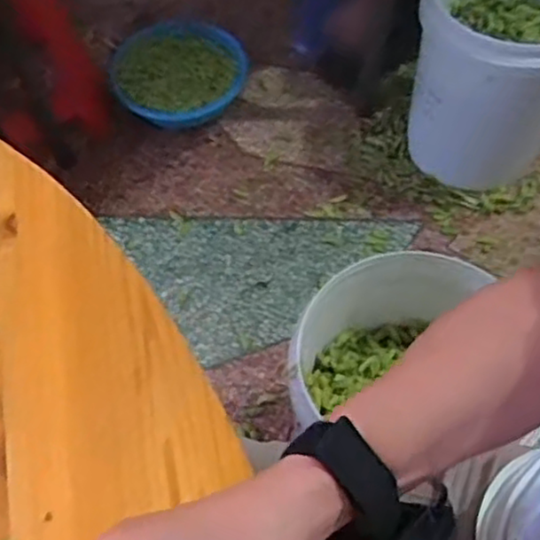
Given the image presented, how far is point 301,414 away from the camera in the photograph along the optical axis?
0.83 meters

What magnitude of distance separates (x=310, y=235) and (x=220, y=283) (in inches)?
8.23

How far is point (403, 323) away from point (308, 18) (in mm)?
764

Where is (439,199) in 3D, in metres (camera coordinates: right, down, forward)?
(0.347, -0.144, 1.462)

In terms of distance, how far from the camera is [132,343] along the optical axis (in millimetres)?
415

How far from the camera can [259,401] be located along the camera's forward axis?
1.19 m

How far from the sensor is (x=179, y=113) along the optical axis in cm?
147.1

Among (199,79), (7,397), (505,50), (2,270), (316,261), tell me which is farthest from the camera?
(199,79)

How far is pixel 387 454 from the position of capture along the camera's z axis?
32.8 centimetres

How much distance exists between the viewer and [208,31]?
1.62m

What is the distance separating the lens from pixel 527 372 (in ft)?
1.15

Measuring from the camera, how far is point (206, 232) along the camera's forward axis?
1.39 m

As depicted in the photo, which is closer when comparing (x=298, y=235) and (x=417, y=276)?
(x=417, y=276)

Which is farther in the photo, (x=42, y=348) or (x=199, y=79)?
(x=199, y=79)

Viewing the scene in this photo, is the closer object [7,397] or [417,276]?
[7,397]

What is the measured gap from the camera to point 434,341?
34.8cm

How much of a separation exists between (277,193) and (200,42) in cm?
39.8

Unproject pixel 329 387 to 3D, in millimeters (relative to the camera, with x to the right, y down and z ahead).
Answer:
(83, 163, 968)

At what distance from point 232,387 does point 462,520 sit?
69.6 centimetres

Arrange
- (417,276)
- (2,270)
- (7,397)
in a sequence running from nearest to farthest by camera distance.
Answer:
(7,397) → (2,270) → (417,276)

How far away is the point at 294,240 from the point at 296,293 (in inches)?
4.75

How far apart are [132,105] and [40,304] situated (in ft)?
3.63

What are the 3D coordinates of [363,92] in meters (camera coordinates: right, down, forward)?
(0.211, -0.401, 1.630)
